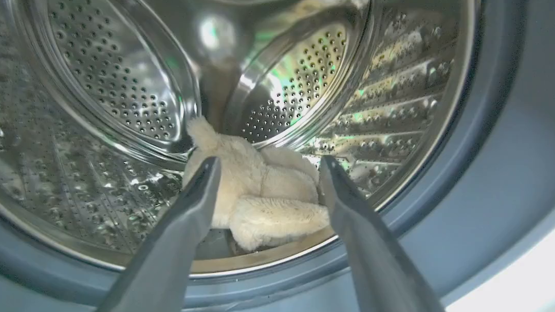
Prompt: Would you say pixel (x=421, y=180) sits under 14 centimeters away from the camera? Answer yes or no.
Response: No.

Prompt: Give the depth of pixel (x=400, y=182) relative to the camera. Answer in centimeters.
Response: 21.4 centimeters.

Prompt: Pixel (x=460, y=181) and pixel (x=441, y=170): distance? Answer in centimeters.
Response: 1.6 centimeters.

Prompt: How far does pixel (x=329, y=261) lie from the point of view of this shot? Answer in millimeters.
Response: 227 millimeters.

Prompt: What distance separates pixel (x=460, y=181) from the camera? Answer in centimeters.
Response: 17.3 centimeters.

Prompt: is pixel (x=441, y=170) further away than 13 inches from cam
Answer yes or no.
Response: No.

